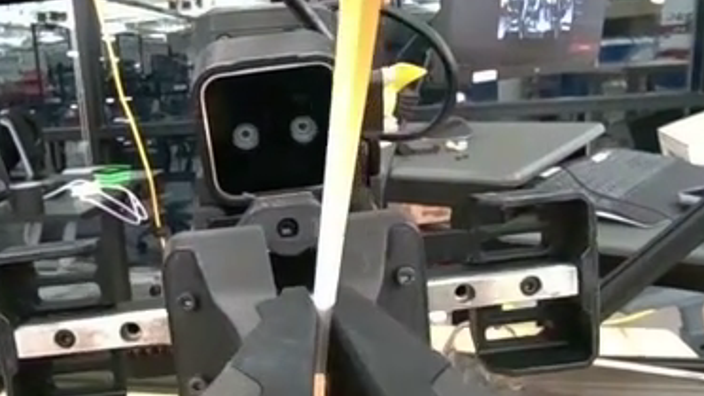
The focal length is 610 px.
I'm trying to tell which is farther from the camera, the spot at pixel (619,277) or the spot at pixel (479,29).
spot at pixel (479,29)
The spot at pixel (703,249) — depth? Measure in centimeters. Roughly is fine. Leave out the unit.
83
am i right that the spot at pixel (672,211) is further from camera than the spot at pixel (192,374)
Yes.
Is the camera more than 30 centimeters away from the spot at pixel (521,311)?
No.
So is the spot at pixel (549,220) further from the camera than 10 centimeters, would you say?
Yes.
Please determine how far apart the spot at pixel (672,211) and the spot at pixel (703,249) are. Measure in centimeters. Roughly is fine. Leave out the unit.
10
Taking depth into account, what's the distance between the spot at pixel (192,374) and the spot at pixel (521,311)? Measure in centimeters. Roughly is fine. Leave out the unit.
11
